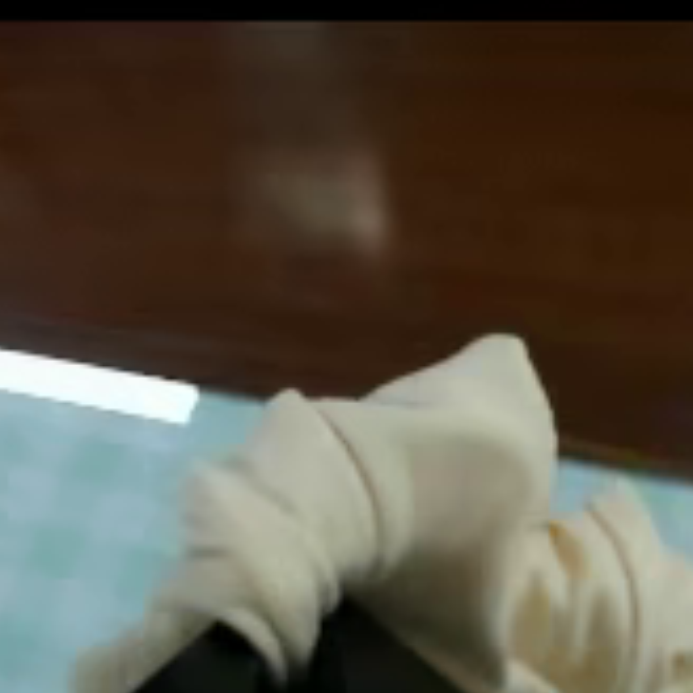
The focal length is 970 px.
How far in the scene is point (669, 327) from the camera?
2.069ft

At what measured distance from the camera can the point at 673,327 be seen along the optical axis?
0.63 meters

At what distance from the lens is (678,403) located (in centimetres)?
59.8

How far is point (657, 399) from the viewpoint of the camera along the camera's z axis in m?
0.60

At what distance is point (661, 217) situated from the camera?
681mm
